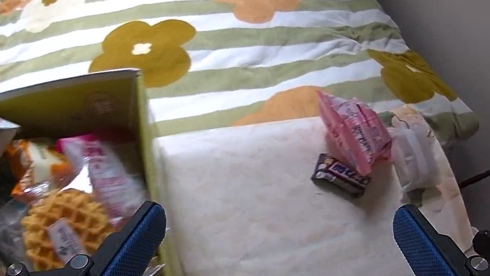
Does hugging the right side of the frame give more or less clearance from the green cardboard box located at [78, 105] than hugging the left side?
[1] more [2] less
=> 1
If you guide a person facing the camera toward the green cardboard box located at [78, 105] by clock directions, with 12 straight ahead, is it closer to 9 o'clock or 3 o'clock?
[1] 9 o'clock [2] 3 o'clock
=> 2
